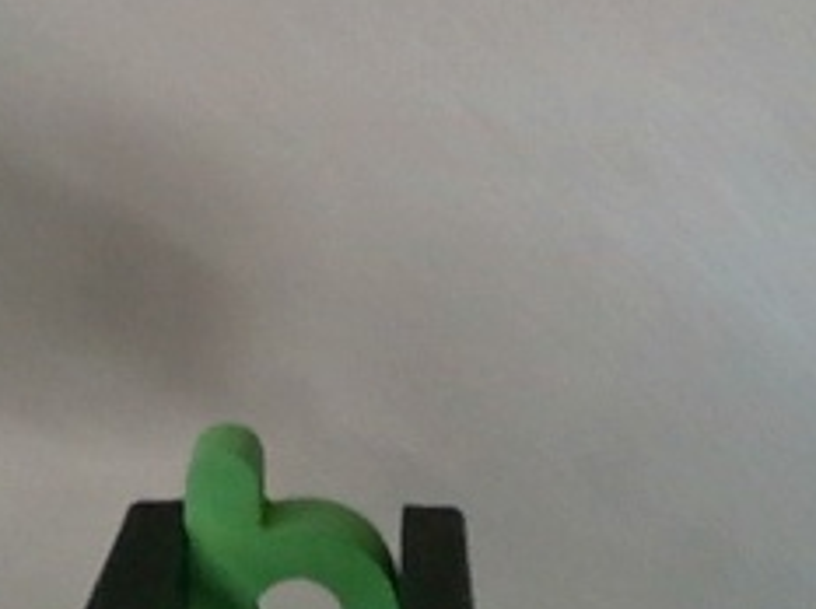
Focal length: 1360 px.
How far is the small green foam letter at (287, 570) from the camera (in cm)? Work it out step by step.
Actual size ≈ 2.2 cm
Edge pixels: (190, 570), (390, 570)
Apparent size = 390 - 190 = 200 px
Distance = focal length × actual size / apparent size = 1360 × 2.2 / 200 = 15.0 cm
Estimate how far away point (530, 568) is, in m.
0.21
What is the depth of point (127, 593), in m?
0.14
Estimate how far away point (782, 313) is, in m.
0.21
